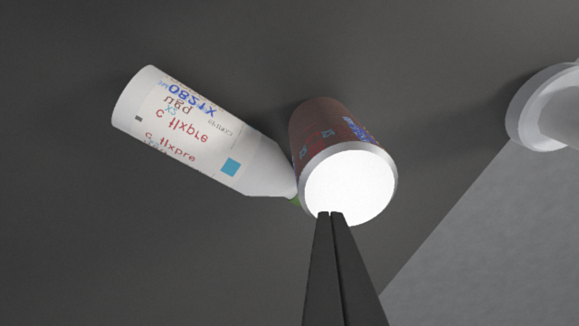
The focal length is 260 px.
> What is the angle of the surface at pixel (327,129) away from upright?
0°.
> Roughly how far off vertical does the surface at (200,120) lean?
46°.
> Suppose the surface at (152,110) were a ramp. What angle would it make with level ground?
21°.
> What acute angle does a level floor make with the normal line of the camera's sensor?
63°.
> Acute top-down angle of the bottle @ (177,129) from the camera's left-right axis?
35°.
